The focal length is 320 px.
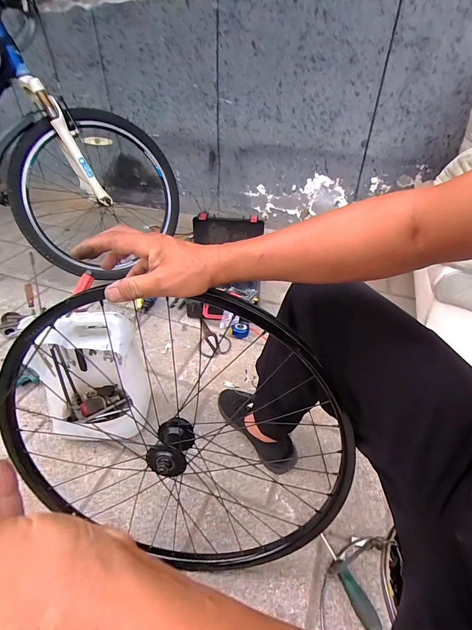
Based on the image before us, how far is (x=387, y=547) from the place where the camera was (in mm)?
424

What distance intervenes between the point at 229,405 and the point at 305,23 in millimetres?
1418

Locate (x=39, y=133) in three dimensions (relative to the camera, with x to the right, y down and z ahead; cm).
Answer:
(-64.1, -59.3, 104.7)

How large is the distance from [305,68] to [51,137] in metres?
0.988

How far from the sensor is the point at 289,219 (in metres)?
1.712

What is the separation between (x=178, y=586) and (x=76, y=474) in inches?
27.50

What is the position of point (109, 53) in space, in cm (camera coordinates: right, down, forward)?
(-55.4, -114.1, 140.2)

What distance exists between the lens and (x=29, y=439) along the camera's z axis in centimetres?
82.6

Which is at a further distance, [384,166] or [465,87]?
[384,166]

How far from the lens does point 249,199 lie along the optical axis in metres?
1.680

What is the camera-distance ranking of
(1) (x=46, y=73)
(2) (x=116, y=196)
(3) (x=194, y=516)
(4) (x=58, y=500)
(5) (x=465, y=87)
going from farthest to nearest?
1. (2) (x=116, y=196)
2. (1) (x=46, y=73)
3. (5) (x=465, y=87)
4. (3) (x=194, y=516)
5. (4) (x=58, y=500)

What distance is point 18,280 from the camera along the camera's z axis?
4.444 ft

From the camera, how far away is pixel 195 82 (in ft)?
4.630

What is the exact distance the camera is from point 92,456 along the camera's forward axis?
0.799 metres

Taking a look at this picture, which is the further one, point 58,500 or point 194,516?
point 194,516

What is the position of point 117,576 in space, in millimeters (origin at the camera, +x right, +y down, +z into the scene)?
(-67, 149, 182)

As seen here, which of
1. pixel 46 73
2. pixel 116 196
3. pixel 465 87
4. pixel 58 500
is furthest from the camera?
pixel 116 196

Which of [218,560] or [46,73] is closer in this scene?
[218,560]

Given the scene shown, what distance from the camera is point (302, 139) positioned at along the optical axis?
4.726ft

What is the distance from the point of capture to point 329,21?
3.831ft

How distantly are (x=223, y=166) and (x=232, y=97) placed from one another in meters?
0.326

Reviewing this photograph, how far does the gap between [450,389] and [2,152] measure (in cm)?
135.6

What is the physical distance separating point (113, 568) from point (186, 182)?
181.5cm
